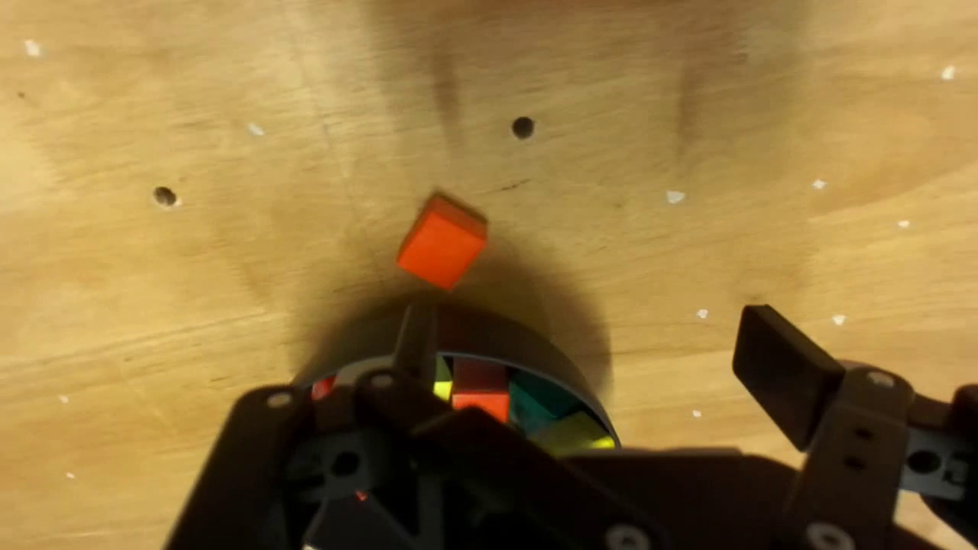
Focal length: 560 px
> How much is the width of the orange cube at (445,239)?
3.0 cm.
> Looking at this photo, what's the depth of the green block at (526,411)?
27.2 cm.
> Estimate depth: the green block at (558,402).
26.8 cm.
